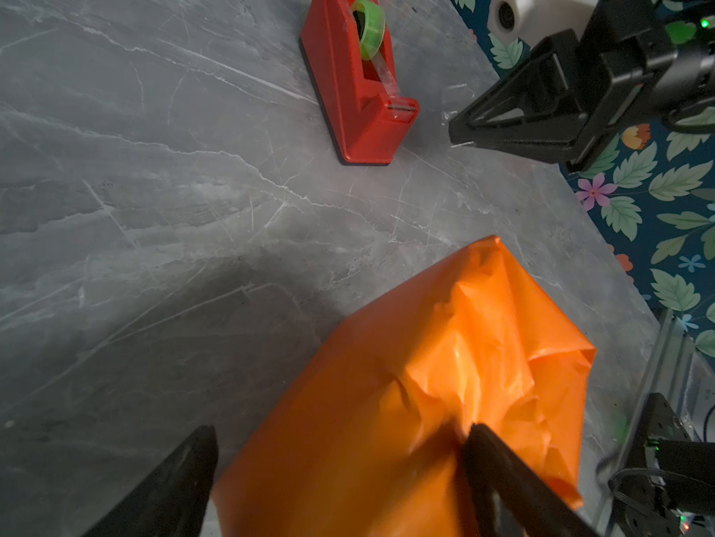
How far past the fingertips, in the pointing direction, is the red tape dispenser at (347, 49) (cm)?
23.5 cm
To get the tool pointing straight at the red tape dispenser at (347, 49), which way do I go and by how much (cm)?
Right: 0.1 cm, up: 12.8 cm
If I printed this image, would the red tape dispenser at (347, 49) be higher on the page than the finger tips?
Yes
